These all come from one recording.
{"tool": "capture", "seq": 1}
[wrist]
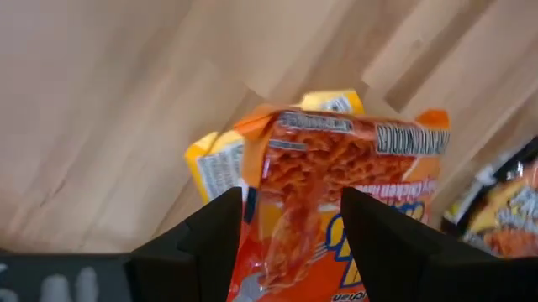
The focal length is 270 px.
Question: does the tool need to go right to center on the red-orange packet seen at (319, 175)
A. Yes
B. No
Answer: A

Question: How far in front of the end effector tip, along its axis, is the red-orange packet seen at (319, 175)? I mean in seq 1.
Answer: 0.9 cm

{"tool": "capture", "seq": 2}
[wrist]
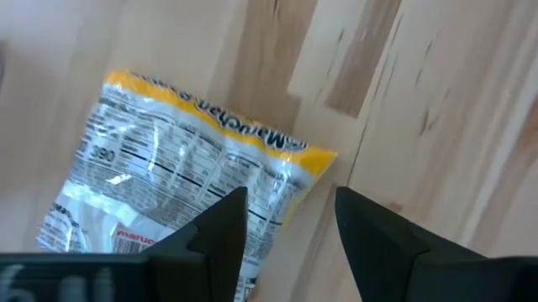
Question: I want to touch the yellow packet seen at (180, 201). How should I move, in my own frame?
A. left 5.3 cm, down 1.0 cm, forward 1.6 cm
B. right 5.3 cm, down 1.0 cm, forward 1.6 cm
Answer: A

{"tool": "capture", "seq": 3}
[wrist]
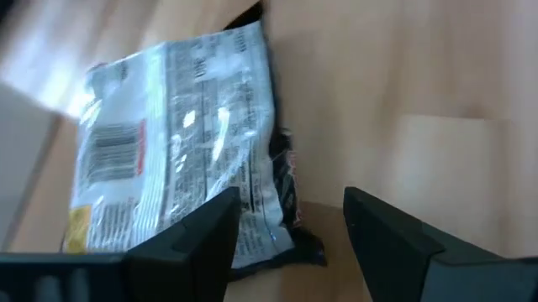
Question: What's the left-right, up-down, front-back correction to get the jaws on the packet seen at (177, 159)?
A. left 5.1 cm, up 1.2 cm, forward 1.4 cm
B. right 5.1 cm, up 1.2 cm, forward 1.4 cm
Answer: A

